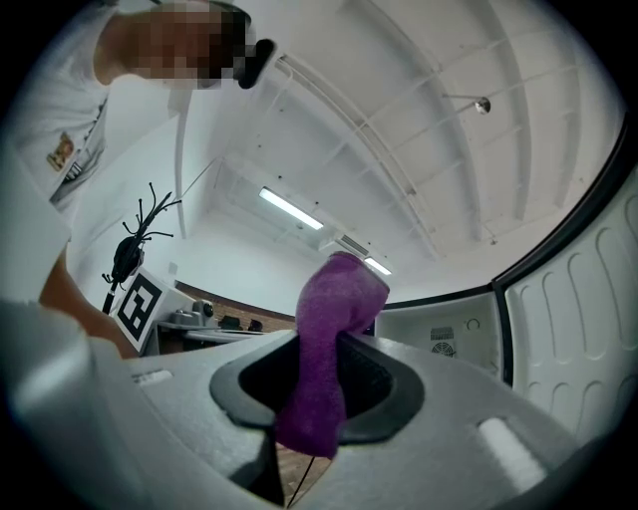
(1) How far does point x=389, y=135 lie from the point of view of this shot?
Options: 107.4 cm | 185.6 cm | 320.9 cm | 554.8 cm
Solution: 185.6 cm
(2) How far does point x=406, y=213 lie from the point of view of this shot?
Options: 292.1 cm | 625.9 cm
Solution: 292.1 cm
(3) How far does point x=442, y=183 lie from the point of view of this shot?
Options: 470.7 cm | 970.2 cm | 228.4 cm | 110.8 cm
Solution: 228.4 cm
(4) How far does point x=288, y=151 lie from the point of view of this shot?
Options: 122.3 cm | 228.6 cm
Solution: 228.6 cm
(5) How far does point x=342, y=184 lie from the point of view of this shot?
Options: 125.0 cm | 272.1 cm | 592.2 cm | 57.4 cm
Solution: 272.1 cm
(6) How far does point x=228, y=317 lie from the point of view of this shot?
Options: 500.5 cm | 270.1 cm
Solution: 270.1 cm
